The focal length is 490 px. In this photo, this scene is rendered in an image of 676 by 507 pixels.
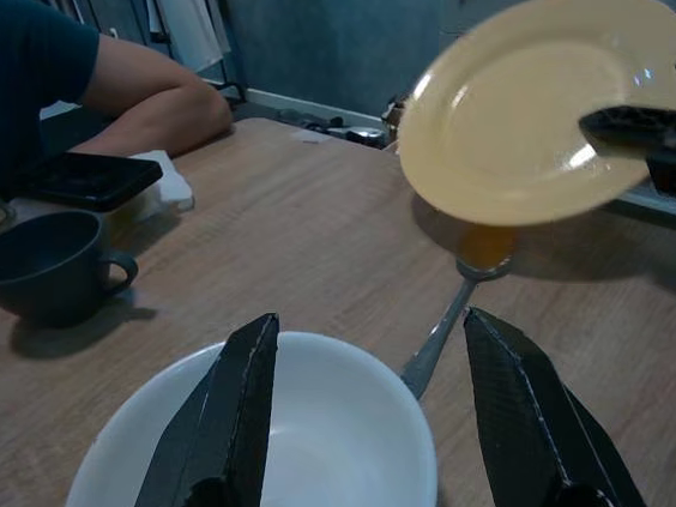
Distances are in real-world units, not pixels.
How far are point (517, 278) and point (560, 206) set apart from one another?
57 mm

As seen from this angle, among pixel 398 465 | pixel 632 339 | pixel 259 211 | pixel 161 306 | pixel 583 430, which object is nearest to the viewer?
pixel 583 430

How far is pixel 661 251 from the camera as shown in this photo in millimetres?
355

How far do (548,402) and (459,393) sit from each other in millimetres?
207

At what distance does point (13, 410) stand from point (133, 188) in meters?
0.205

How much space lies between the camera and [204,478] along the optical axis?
0.064 meters

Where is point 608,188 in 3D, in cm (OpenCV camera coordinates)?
(17.6, -4.2, 32.3)

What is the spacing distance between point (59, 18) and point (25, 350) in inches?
16.97

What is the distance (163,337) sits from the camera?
0.349 metres

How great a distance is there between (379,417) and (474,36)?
0.361m

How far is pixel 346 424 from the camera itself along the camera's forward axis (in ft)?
0.771

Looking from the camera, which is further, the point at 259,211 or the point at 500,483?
the point at 259,211

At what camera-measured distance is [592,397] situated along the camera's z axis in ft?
0.863

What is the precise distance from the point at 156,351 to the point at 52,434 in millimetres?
79

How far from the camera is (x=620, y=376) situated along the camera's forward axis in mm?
272

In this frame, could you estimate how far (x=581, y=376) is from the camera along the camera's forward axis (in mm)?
274

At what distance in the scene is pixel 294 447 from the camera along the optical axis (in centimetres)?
23.9

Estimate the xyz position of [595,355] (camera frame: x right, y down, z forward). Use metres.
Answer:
(0.149, 0.059, 0.285)

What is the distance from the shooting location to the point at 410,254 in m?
0.384

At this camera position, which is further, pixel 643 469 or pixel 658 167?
pixel 658 167

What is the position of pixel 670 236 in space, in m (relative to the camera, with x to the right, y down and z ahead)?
(0.245, -0.012, 0.366)

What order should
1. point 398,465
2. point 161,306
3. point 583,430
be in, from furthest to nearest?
point 161,306 → point 398,465 → point 583,430

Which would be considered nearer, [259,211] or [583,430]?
[583,430]
